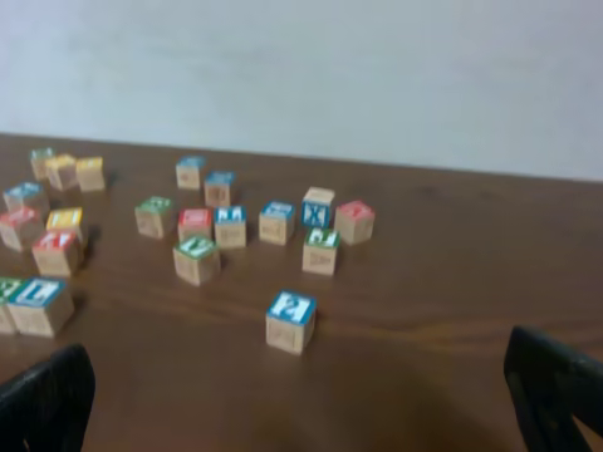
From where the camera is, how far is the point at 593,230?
0.48 m

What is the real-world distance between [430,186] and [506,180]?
12.2cm

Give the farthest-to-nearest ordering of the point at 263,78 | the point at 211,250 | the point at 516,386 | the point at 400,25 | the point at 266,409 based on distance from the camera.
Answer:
the point at 263,78 → the point at 400,25 → the point at 211,250 → the point at 266,409 → the point at 516,386

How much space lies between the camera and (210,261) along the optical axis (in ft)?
1.20

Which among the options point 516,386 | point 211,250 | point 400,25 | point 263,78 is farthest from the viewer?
point 263,78

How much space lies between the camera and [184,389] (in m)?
0.27

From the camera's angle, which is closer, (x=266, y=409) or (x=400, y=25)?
(x=266, y=409)

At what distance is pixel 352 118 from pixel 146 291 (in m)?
0.37

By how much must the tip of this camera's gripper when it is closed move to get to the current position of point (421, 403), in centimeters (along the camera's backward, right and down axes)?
(-18.1, 8.4, 8.5)

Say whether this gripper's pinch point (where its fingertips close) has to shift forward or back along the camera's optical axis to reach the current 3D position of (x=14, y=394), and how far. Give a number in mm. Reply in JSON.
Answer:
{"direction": "back", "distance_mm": 25}

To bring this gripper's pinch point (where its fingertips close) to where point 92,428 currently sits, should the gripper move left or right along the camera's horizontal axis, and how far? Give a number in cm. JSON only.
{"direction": "left", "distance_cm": 12.6}

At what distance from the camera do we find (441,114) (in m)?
0.56

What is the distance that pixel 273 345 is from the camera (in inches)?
12.19

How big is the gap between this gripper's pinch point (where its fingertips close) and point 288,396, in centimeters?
19.6

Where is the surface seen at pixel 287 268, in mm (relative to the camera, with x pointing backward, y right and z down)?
(-390, -14, 40)

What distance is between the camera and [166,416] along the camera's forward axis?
25.7cm

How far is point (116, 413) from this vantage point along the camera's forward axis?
255 millimetres

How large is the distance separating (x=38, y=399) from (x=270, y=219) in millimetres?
341

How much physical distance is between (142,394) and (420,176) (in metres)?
0.45

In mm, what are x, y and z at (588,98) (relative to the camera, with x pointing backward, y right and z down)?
(-528, 366, -163)

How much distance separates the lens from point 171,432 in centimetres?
24.7

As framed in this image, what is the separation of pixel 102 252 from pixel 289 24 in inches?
14.40

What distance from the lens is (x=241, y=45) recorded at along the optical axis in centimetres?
54.8

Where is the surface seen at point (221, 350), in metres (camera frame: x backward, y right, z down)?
(-0.303, -0.060, 0.093)

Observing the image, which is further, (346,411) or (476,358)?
(476,358)

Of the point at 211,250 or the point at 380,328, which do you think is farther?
the point at 211,250
